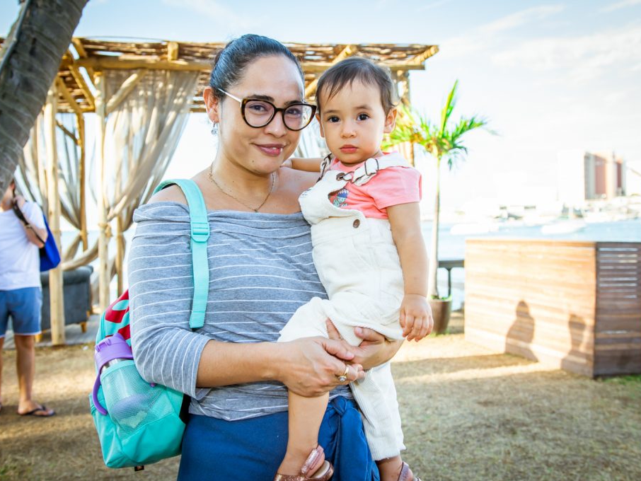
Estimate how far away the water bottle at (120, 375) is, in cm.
117.3
